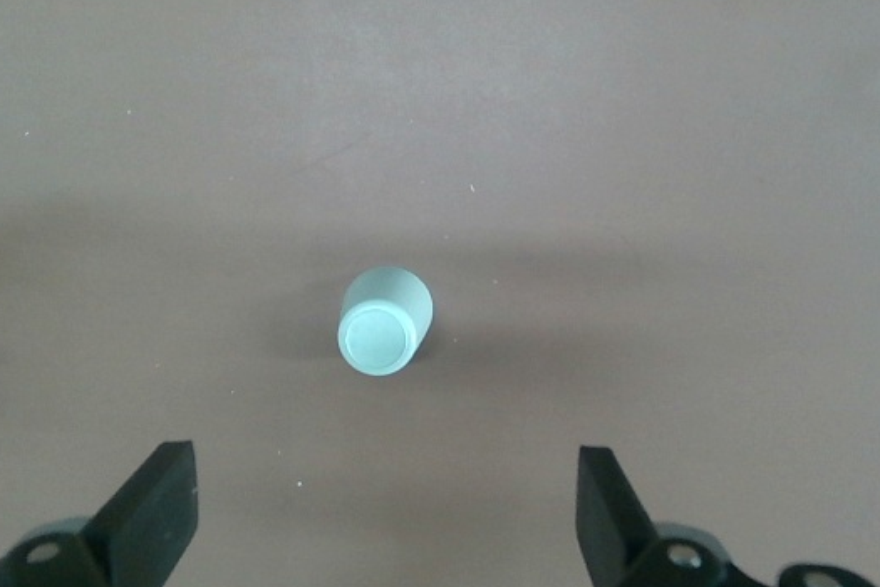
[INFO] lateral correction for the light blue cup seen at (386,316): left
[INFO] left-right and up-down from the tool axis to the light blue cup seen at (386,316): 2.2 cm left, then 3.8 cm down
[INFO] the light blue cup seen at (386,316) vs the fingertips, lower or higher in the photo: higher
